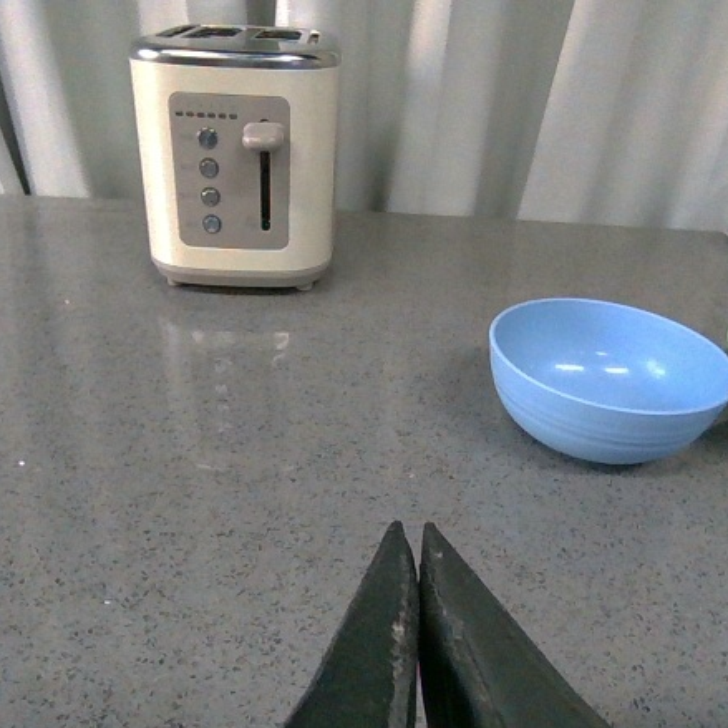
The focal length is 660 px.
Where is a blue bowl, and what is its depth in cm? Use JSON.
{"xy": [609, 382], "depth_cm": 41.7}
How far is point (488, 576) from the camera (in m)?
0.298
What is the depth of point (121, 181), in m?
0.776
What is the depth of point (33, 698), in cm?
23.7
